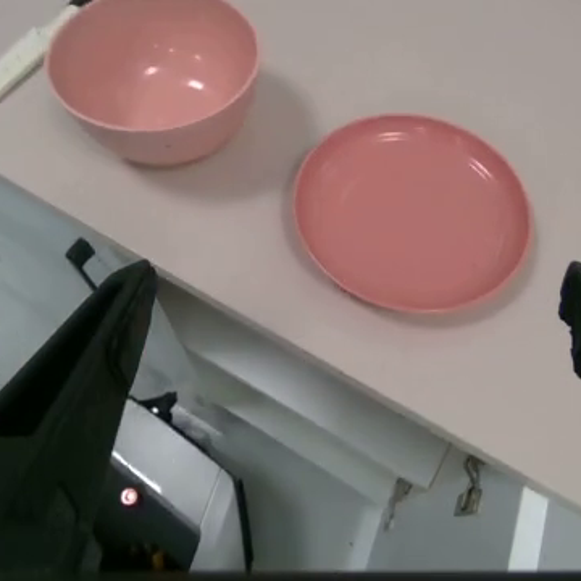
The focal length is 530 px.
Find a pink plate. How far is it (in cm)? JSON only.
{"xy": [412, 202], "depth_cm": 40.0}
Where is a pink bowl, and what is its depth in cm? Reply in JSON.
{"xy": [154, 58], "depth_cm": 41.5}
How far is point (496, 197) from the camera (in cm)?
38.8
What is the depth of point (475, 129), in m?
0.43
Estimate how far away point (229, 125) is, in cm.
37.3
